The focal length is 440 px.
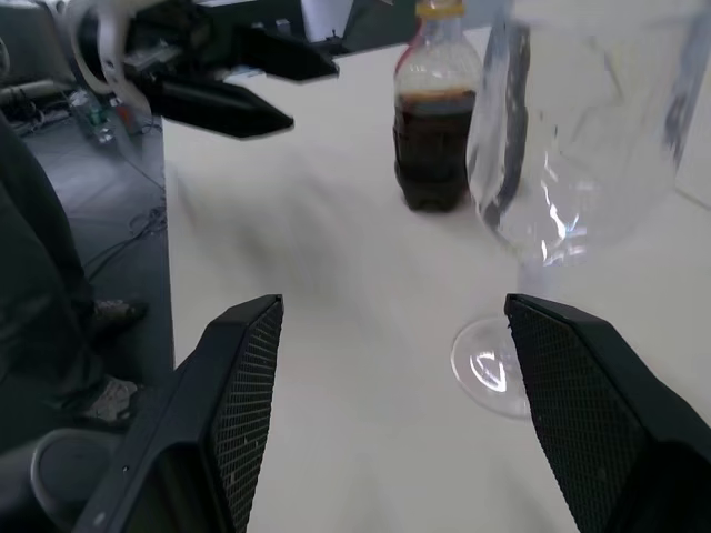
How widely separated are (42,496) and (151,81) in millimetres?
335

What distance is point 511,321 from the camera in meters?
0.10

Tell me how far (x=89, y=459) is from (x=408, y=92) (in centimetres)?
39.8

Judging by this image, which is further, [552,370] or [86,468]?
[86,468]

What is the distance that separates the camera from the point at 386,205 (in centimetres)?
36.2

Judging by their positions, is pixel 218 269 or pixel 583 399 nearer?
pixel 583 399

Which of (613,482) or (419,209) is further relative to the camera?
(419,209)

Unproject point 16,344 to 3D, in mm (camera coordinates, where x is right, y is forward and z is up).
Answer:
(-690, 859, -146)

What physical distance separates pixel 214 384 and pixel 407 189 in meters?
0.30

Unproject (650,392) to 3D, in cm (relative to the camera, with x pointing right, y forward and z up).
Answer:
(4.3, 6.3, -1.8)

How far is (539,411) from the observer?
88mm

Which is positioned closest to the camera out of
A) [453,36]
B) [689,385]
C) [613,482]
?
[613,482]

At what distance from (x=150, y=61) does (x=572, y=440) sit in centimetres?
25.7

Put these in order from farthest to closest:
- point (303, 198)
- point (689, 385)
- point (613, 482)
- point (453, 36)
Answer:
point (303, 198), point (453, 36), point (689, 385), point (613, 482)

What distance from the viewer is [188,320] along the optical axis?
283mm

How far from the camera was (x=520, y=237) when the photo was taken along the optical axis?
0.16 m

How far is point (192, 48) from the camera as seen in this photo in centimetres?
24.6

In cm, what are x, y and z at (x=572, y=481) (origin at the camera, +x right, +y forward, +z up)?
(3.7, 7.4, -3.6)

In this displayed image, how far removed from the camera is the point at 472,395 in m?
0.23

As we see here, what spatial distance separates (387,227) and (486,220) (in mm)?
179

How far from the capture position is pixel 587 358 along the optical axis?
70mm

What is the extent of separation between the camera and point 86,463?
36.3 centimetres

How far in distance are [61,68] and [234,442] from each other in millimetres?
282
